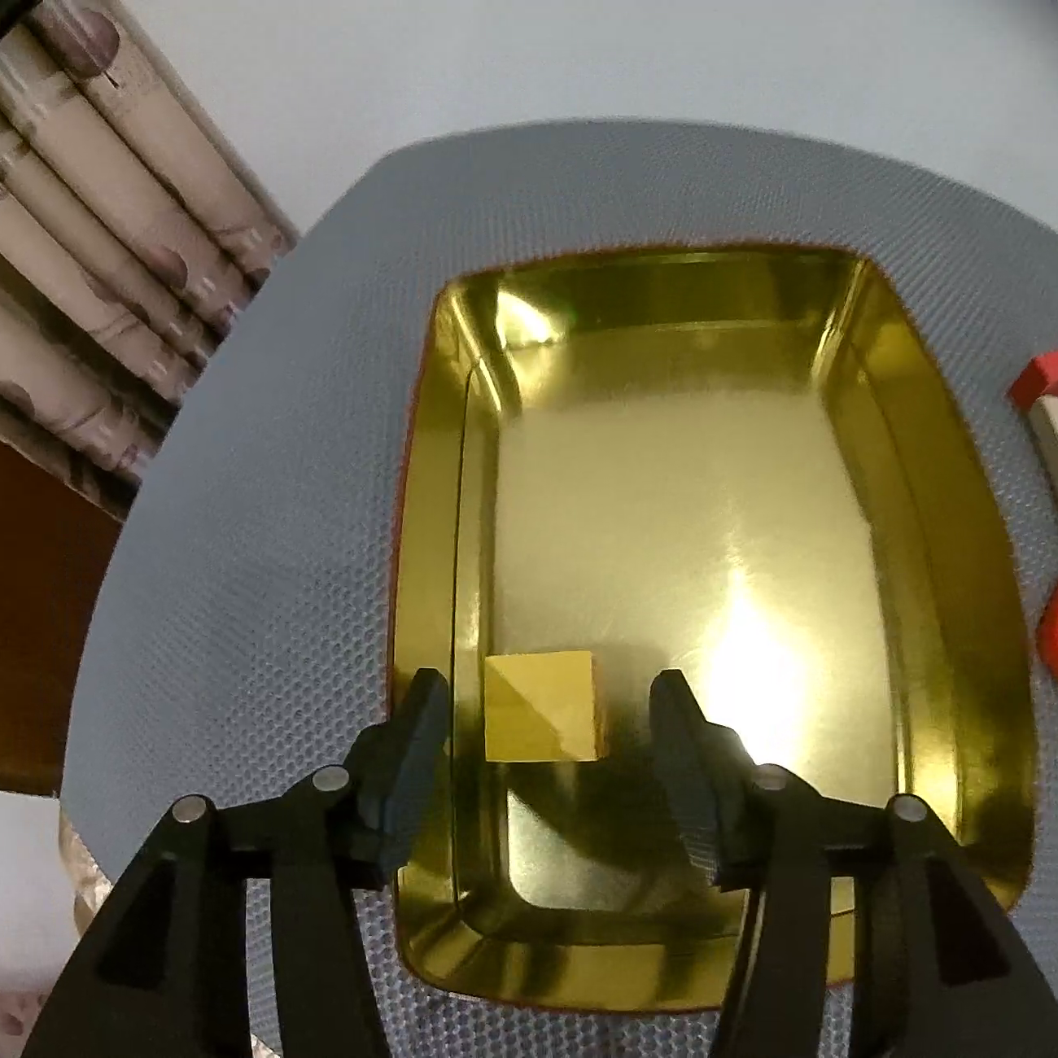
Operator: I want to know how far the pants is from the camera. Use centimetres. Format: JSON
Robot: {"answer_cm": null}
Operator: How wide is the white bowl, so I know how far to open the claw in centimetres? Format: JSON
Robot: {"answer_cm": null}
